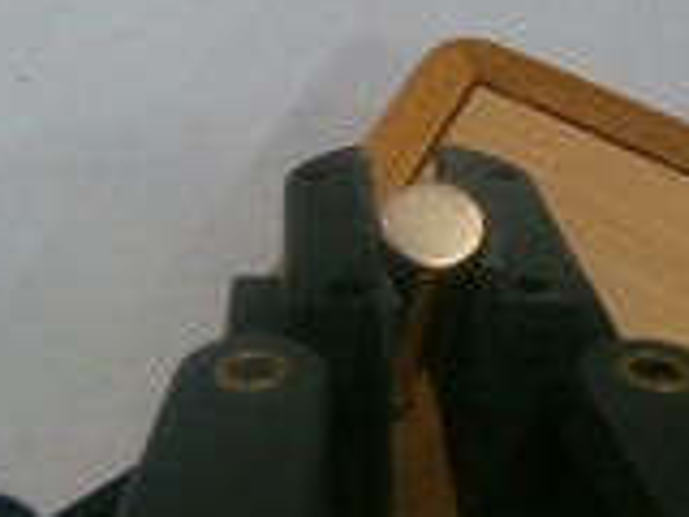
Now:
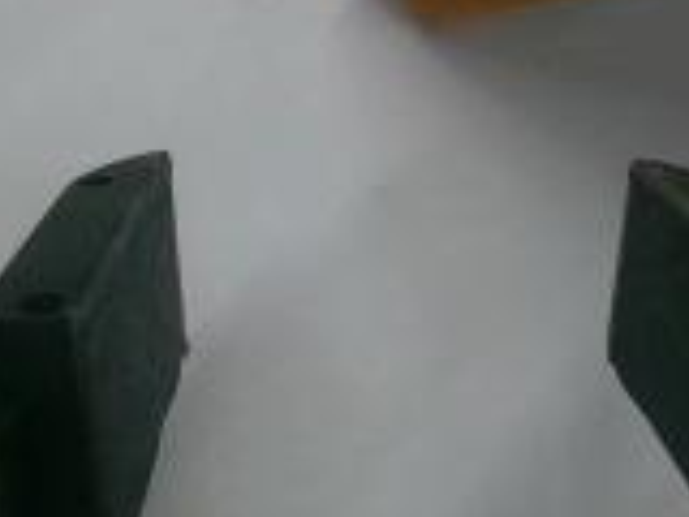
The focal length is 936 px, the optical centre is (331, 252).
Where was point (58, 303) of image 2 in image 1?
on the gripper
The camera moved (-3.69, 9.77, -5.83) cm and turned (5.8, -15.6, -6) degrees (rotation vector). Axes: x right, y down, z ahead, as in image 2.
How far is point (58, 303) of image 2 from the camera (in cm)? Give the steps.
Same point in image 1: it moves with the camera, so can't triangulate
Depth ~ 7.7 cm
